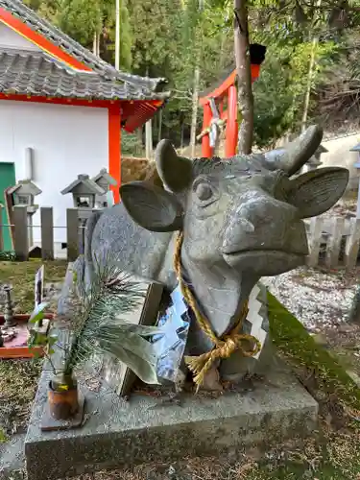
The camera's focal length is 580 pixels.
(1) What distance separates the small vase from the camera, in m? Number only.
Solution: 1.72
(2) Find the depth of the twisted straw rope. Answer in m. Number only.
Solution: 1.80
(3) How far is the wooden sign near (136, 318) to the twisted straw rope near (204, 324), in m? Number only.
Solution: 0.22
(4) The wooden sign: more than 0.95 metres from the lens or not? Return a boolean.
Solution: True
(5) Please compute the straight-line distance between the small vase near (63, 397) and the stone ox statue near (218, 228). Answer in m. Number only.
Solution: 0.68
